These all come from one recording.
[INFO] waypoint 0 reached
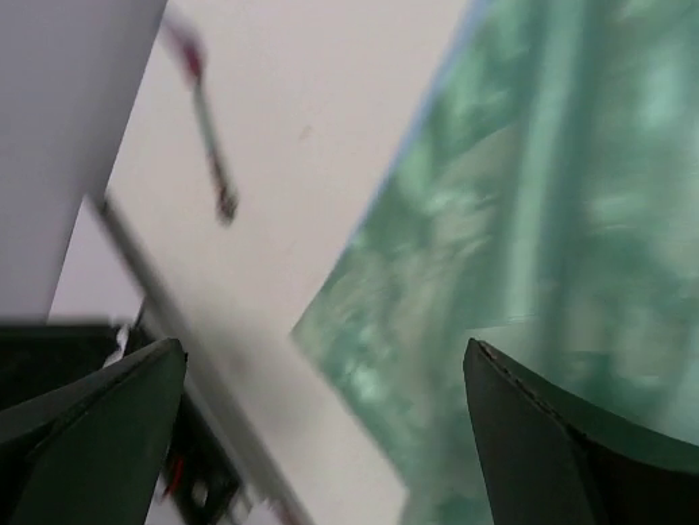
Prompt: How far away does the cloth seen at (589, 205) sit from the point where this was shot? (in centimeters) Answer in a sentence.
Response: The cloth seen at (589, 205) sits 24.5 cm from the camera.

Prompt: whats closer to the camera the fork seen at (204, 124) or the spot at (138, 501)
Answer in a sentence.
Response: The fork seen at (204, 124) and the spot at (138, 501) differ in depth, and the closer of them is the spot at (138, 501).

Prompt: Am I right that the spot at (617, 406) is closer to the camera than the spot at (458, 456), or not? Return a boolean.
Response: true

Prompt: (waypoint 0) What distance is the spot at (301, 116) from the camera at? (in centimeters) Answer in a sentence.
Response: Relative to the camera, the spot at (301, 116) sits at a depth of 38.3 cm.

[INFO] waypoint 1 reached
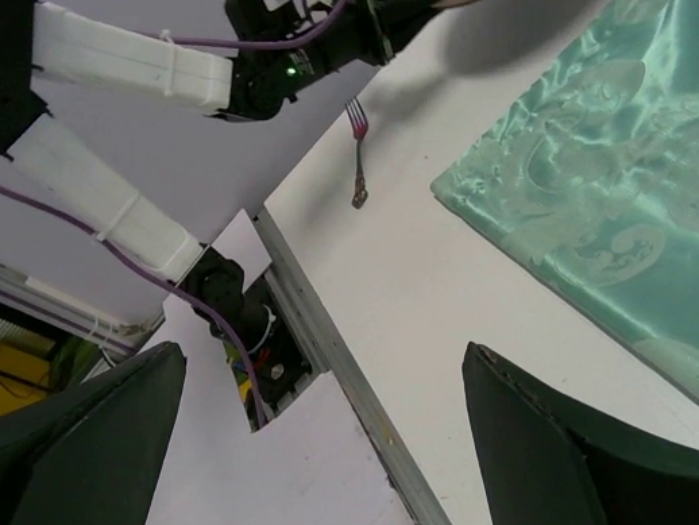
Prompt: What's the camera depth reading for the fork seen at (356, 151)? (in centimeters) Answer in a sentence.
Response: Looking through the camera, the fork seen at (356, 151) is about 75.1 cm away.

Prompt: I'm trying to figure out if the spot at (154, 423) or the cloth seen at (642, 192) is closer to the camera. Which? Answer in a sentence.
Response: Of the spot at (154, 423) and the cloth seen at (642, 192), the camera is closer to the spot at (154, 423).

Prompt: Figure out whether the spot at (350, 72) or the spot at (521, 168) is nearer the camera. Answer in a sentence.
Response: For the spot at (521, 168) versus the spot at (350, 72), closer to the camera is the spot at (521, 168).

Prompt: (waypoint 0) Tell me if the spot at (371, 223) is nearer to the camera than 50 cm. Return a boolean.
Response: true

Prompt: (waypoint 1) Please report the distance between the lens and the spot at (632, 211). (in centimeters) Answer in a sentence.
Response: The depth of the spot at (632, 211) is 41.7 cm.

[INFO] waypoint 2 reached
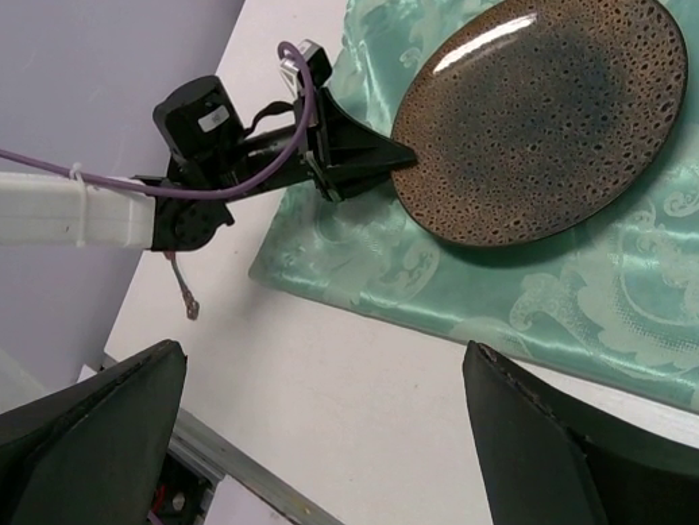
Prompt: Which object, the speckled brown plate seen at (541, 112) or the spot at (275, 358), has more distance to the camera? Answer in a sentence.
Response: Measured from the camera, the farther of the speckled brown plate seen at (541, 112) and the spot at (275, 358) is the spot at (275, 358).

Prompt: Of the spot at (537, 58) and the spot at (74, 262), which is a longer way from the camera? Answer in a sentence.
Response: Between the spot at (74, 262) and the spot at (537, 58), the one that lies farther from the camera is the spot at (74, 262).

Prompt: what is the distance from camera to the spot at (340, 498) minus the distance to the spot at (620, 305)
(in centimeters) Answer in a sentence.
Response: Along the optical axis, the spot at (340, 498) lies beyond the spot at (620, 305) by 9.4 cm.

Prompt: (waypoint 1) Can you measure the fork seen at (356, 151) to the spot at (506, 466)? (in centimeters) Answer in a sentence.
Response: From the fork seen at (356, 151) to the spot at (506, 466) it is 67.1 cm.

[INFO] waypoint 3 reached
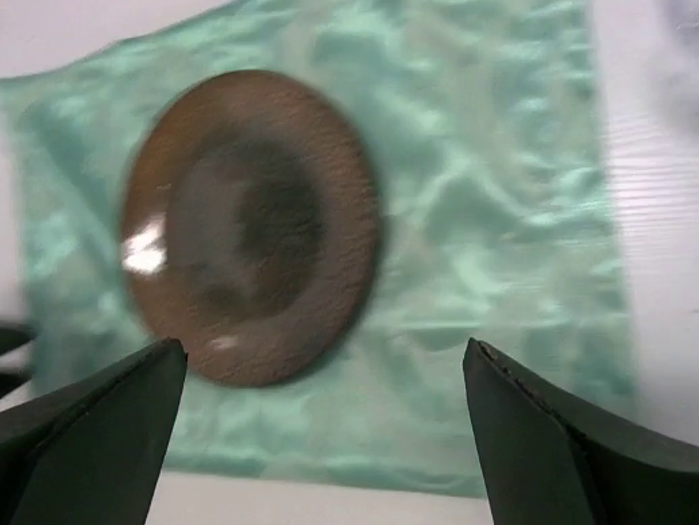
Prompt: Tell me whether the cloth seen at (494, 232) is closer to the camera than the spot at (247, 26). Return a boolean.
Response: true

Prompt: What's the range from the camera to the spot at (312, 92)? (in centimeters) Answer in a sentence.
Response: The camera's distance to the spot at (312, 92) comes out to 39.0 cm.

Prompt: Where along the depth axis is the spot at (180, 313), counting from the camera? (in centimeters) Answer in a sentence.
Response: The camera's distance to the spot at (180, 313) comes out to 44.6 cm.

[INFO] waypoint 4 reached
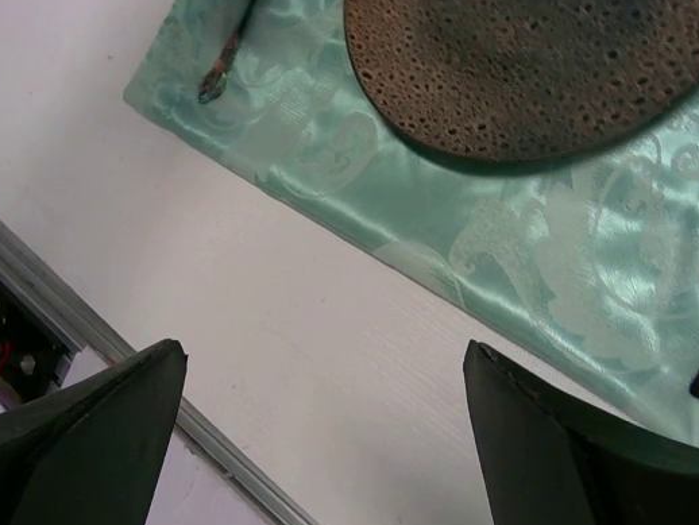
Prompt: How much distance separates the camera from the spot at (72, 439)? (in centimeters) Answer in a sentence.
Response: Measured from the camera, the spot at (72, 439) is 8.7 cm away.

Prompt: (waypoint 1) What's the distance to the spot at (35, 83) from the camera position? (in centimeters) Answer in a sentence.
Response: The z-distance from the camera to the spot at (35, 83) is 71.8 cm.

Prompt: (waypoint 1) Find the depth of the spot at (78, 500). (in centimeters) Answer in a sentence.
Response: In camera coordinates, the spot at (78, 500) has a depth of 8.8 cm.

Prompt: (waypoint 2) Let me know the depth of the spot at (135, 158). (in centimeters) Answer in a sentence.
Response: The depth of the spot at (135, 158) is 88.2 cm.

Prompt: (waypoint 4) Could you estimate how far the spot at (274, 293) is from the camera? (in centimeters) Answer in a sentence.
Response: The picture puts the spot at (274, 293) at a depth of 39.8 cm.

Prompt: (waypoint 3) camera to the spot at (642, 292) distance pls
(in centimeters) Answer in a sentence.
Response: As far as I can tell, the spot at (642, 292) is 30.6 cm from the camera.

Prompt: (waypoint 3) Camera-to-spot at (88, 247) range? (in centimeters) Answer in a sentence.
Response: The scene depth at the spot at (88, 247) is 51.3 cm.

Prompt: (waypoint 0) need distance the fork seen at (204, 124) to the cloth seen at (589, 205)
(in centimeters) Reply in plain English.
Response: Straight-line distance, the fork seen at (204, 124) to the cloth seen at (589, 205): 33.8 cm.

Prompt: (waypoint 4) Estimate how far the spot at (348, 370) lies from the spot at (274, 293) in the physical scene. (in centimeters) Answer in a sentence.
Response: As the crow flies, the spot at (274, 293) to the spot at (348, 370) is 8.3 cm.

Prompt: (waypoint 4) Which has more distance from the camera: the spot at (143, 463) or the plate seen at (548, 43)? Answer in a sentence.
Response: Comparing how far the plate seen at (548, 43) and the spot at (143, 463) are from the camera, the farther is the plate seen at (548, 43).

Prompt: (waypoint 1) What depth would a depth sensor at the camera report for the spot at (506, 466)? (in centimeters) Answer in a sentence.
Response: The z-distance from the camera to the spot at (506, 466) is 11.0 cm.

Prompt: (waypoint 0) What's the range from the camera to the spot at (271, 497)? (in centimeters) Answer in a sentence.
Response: From where the picture was taken, the spot at (271, 497) is about 39.2 cm away.

